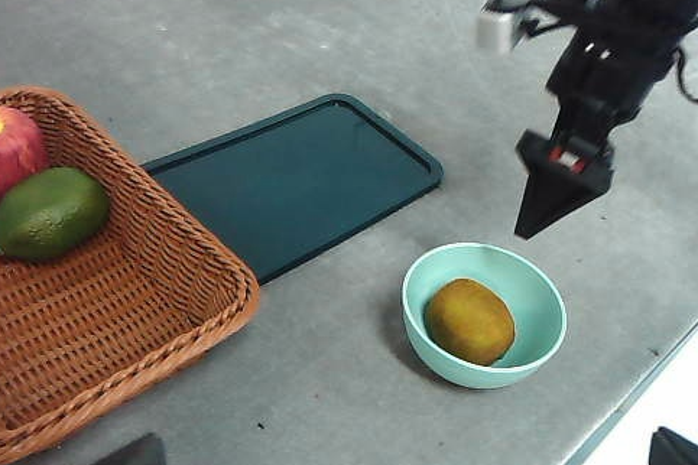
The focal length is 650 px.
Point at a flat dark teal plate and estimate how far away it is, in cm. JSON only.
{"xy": [292, 176], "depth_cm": 59.5}
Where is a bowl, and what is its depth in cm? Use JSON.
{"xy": [542, 299], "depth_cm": 49.7}
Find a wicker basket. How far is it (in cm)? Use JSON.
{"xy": [126, 305], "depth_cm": 46.1}
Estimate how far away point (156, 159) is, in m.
0.58
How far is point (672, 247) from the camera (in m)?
0.63
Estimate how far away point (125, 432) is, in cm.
41.1
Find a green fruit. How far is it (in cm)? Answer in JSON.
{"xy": [48, 213], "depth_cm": 44.4}
